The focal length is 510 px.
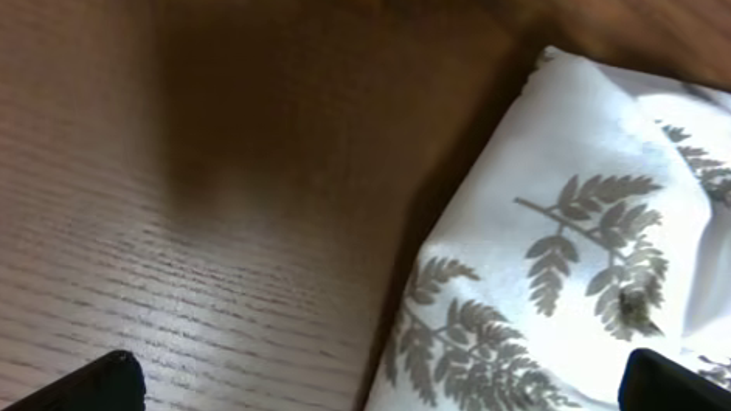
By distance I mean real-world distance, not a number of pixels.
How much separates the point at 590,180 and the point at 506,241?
0.031 metres

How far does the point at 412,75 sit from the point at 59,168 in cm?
12.2

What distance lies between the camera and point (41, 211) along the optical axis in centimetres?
16.4

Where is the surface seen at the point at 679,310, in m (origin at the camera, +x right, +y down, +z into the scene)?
(0.097, 0.033, 0.155)

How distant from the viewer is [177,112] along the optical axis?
0.167 m

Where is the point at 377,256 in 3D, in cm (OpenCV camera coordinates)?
(0.5, 1.9, 18.9)

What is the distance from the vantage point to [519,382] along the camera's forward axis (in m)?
0.160

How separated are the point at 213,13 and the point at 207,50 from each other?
12mm

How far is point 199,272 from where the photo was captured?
6.97 inches

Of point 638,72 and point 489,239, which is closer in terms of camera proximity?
point 489,239

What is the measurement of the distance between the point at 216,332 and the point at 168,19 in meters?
0.108

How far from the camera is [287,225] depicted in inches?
7.11

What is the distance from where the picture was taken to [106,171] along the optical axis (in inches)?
6.53

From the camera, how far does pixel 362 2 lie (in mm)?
173

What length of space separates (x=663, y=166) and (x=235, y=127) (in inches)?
5.33

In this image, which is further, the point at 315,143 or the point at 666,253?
the point at 315,143

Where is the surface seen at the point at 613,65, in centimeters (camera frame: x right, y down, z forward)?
(9.7, -5.5, 19.5)

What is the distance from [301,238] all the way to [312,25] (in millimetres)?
74

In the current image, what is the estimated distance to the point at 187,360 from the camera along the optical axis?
181 mm

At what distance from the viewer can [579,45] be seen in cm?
19.1

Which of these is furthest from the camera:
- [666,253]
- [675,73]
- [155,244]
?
[675,73]

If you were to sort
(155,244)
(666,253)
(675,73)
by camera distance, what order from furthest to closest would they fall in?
(675,73) > (155,244) > (666,253)
